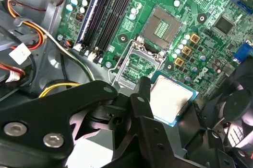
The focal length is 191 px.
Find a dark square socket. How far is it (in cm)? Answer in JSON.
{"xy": [161, 28], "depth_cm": 24.7}
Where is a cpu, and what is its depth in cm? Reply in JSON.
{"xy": [171, 98], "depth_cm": 15.0}
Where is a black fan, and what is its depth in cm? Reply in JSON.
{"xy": [249, 111], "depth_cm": 17.8}
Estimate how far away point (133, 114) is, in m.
0.098
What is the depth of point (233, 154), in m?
0.114
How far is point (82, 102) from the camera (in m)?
0.089
